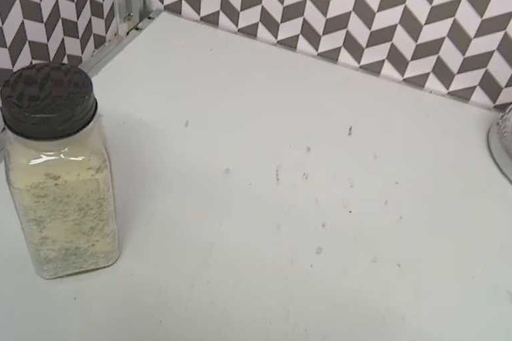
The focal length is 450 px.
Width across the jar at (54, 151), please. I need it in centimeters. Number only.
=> 5.2
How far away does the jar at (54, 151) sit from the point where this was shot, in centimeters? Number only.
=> 23.0
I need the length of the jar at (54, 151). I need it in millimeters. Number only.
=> 122
